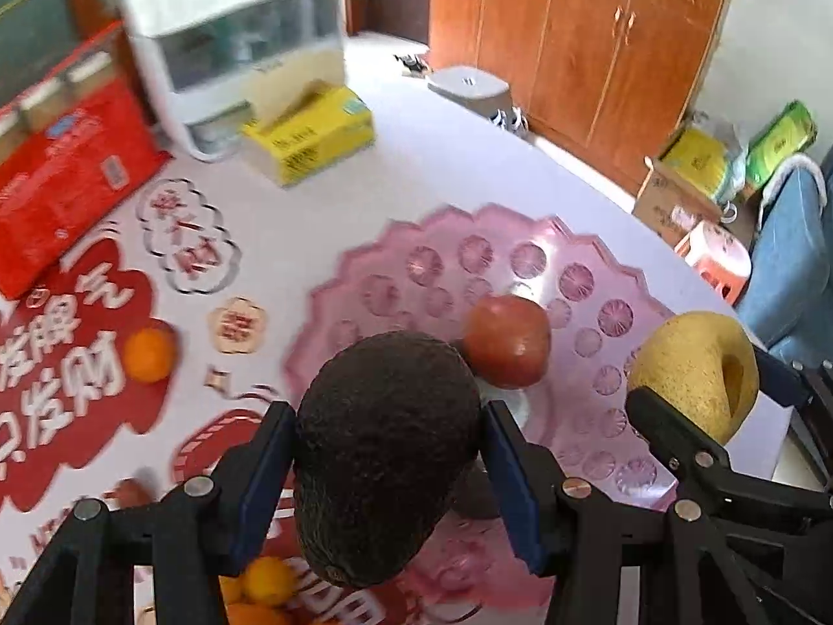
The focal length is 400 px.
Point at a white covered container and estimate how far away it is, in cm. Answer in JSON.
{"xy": [248, 52], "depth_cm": 37.9}
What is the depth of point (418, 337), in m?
0.12
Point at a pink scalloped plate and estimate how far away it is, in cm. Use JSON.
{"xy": [571, 260], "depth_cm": 28.8}
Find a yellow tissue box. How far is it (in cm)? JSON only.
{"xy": [313, 136], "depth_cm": 39.5}
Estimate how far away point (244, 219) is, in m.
0.39
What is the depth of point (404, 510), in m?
0.10
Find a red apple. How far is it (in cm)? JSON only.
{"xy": [507, 341], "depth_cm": 24.7}
